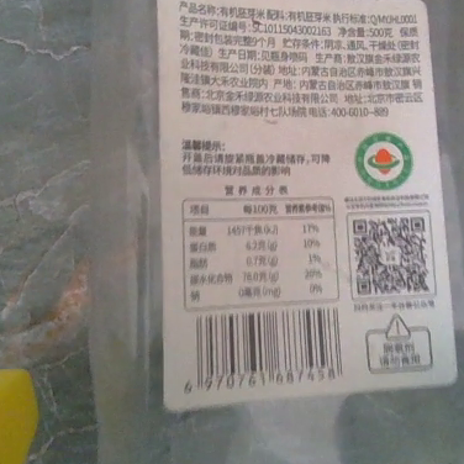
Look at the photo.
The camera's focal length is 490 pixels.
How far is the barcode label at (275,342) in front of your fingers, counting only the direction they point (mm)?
5 millimetres
